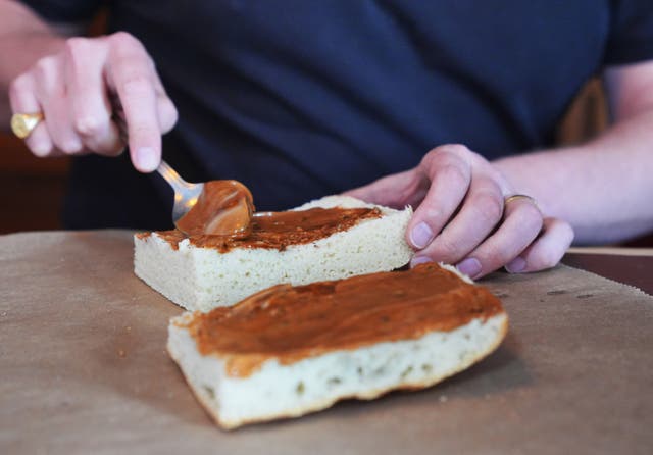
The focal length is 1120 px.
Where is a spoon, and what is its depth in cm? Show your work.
Pixel: (201, 198)
Opposite edges: (110, 100), (247, 235)
Size in pixels = √((247 − 110)² + (235 − 100)²) = 192 px
Actual size ≈ 9.9 cm
Distance from the camera = focal length × actual size / size in pixels = 1120 × 9.9 / 192 = 57.8 cm
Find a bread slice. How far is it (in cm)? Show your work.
Pixel: (330, 350)
Opposite edges: (183, 371), (507, 319)
Size in pixels = √((507 − 183)² + (371 − 319)²) = 328 px
Actual size ≈ 12.9 cm
Distance from the camera = focal length × actual size / size in pixels = 1120 × 12.9 / 328 = 44.0 cm
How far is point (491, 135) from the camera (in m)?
0.752
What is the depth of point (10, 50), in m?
0.741
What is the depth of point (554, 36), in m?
0.726
